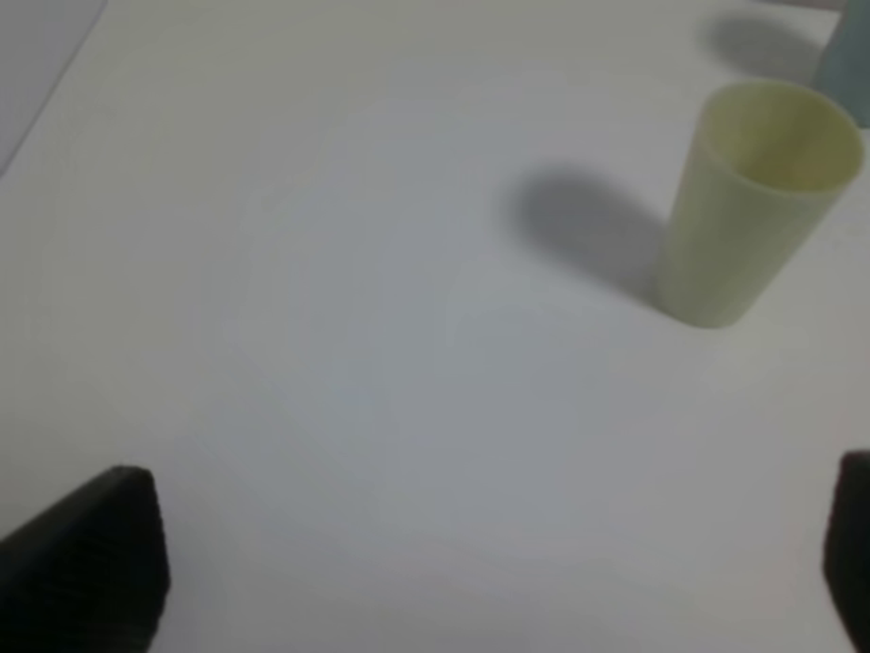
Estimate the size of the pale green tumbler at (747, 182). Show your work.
Physical span ≈ 11.4 cm
Edge pixels: (658, 296), (818, 93)
Apparent span = √((818 − 658)² + (296 − 93)²) = 258 px
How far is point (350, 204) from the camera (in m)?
0.426
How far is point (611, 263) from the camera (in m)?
0.413
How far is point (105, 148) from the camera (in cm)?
43.9
